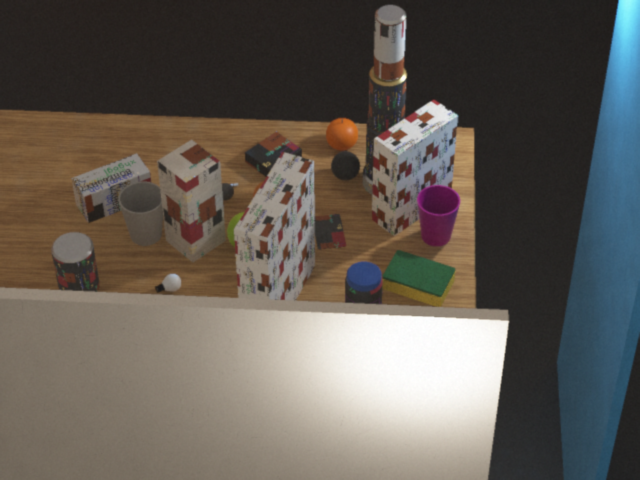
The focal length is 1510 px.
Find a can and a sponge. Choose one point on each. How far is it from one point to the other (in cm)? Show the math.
Can: pixel (75, 263), depth ≈ 263.6 cm
Sponge: pixel (418, 278), depth ≈ 270.0 cm
Offset across the image ≈ 60.3 cm
Depth offset = 270.0 - 263.6 = 6.4 cm
Distance = sqrt(offset across the image^2 + depth offset^2) = sqrt(60.3^2 + 6.4^2) = 60.6 cm
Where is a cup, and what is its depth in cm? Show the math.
Pixel: (437, 214)
Edge pixels: (438, 185), (438, 246)
Span in pixels = 246 - 185 = 61 px
True span ≈ 11.3 cm
Depth = focal length * true span / span in pixels = 1510 * 11.3 / 61 = 279.7 cm
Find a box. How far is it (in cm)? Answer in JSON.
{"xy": [278, 233], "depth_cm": 250.1}
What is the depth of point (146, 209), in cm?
282.1
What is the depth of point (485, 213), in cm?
389.5
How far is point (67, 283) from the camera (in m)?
2.674
